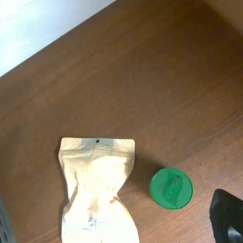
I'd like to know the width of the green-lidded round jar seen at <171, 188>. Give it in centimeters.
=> ~6.5 cm
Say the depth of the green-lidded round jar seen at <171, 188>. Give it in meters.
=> ~0.347 m
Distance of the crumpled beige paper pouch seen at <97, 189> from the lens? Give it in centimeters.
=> ~40.8 cm
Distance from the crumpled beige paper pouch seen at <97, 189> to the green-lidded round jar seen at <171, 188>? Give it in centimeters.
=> ~13.5 cm
